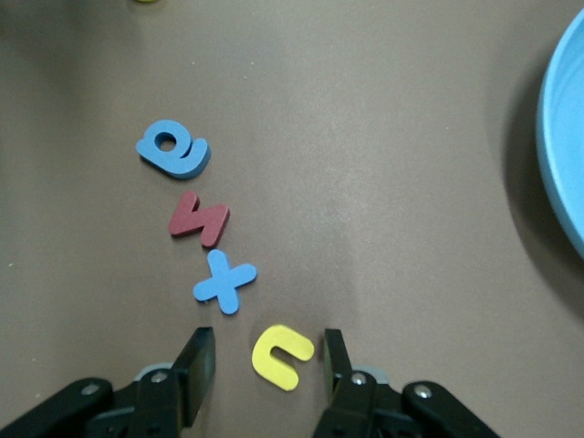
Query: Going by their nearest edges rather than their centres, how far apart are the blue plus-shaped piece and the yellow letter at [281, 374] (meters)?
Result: 0.016
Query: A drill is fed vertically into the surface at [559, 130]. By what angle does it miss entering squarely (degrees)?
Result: 12
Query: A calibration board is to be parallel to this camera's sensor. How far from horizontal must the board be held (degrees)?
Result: 12
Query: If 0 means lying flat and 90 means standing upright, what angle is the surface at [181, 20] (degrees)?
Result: 0
